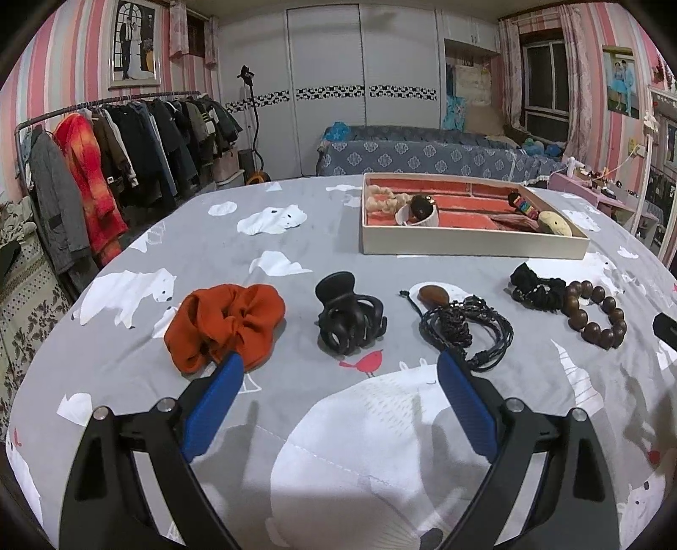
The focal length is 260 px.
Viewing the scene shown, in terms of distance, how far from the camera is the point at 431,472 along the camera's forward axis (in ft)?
0.342

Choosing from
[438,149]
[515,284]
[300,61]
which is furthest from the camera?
[300,61]

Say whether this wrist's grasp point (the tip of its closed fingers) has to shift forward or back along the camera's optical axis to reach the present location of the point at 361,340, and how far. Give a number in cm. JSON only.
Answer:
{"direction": "forward", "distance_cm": 3.7}

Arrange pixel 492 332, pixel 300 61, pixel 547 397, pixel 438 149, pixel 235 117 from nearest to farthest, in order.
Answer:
pixel 547 397, pixel 492 332, pixel 438 149, pixel 300 61, pixel 235 117

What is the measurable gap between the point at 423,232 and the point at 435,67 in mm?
3657

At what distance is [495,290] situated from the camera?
222 mm

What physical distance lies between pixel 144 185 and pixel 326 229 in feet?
5.245

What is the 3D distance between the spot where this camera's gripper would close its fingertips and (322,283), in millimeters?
61

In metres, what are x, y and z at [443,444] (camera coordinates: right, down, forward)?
(0.059, 0.094, 0.117)

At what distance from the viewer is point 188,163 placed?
4.892 ft

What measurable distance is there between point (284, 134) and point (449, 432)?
3616 mm

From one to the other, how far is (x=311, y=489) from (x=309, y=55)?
12.262ft

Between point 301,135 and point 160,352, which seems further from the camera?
point 301,135

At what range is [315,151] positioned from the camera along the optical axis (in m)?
3.184

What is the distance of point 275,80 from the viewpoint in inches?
101.89

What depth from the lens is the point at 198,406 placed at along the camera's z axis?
0.220 ft

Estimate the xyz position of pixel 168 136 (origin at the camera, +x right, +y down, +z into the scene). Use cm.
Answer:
(-113.3, -93.9, 127.0)

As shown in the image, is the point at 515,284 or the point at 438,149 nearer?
the point at 515,284

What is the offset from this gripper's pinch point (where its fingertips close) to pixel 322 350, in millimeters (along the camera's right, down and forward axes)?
(-12, 18, 54)

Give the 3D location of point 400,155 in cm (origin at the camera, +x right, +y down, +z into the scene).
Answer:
(36.4, -72.6, 138.9)

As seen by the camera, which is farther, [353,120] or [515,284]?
[353,120]

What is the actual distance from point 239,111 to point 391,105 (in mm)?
2013

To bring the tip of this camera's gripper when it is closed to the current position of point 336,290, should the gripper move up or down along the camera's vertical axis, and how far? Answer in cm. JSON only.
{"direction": "up", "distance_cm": 2.6}

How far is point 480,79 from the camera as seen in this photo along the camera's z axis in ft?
8.084

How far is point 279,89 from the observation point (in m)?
2.669

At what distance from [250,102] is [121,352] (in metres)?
3.626

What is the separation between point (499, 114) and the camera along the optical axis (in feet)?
8.617
